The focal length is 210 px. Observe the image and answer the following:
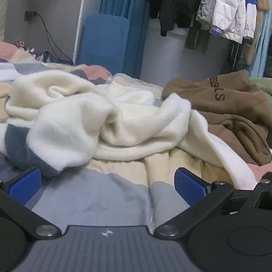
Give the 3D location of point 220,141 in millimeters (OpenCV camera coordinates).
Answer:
(187, 14, 430)

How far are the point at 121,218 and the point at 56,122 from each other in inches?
7.12

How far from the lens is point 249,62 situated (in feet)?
5.072

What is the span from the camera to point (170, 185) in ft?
1.165

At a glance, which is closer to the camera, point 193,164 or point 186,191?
point 186,191

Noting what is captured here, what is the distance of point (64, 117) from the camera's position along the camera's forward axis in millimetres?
324

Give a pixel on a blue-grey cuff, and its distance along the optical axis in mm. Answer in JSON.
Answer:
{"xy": [19, 146], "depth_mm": 306}

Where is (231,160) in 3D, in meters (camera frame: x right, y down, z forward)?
(0.194, 0.051, 0.382)

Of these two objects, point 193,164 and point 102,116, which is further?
point 193,164

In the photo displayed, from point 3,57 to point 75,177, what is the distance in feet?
2.292

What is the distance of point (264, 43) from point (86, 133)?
185.4 centimetres

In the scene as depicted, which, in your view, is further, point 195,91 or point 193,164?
point 195,91

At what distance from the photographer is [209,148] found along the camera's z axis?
421 mm

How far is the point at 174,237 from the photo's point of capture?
61 millimetres

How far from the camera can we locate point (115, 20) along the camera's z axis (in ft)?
4.730

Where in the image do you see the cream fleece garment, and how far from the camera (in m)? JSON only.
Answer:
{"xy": [97, 116], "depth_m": 0.365}

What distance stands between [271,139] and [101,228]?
786 millimetres

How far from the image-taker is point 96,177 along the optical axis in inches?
13.96

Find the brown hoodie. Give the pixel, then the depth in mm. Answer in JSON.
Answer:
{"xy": [227, 102], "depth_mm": 662}

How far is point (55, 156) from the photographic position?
30.0 centimetres
